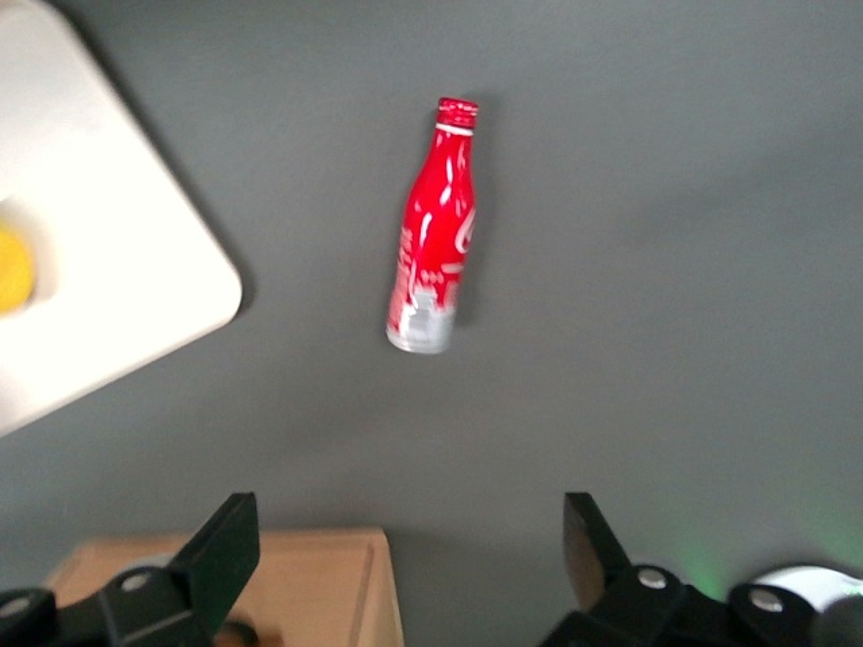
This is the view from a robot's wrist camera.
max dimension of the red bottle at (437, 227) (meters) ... 0.19
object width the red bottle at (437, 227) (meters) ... 0.05
